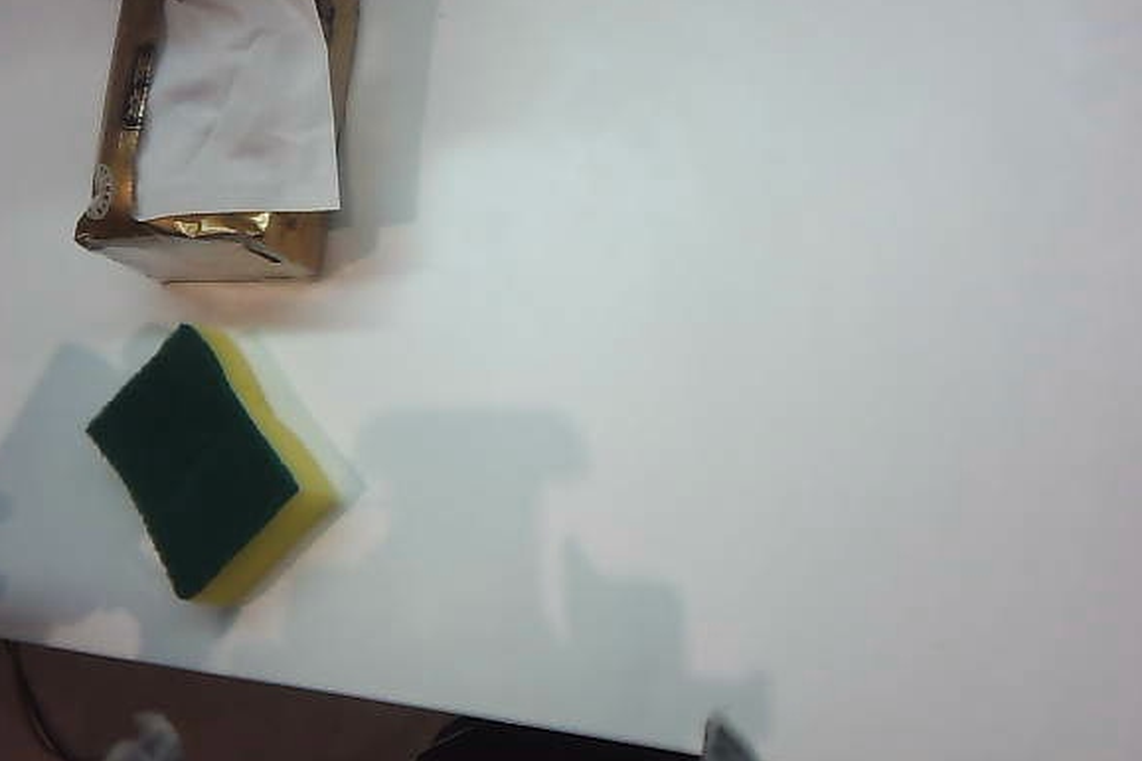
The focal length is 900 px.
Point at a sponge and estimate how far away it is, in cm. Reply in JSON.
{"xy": [226, 485], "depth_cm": 37.2}
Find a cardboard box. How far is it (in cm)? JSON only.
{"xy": [208, 246], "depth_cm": 38.1}
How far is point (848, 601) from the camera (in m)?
0.29
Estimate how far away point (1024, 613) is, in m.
0.27
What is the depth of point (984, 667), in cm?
27.4
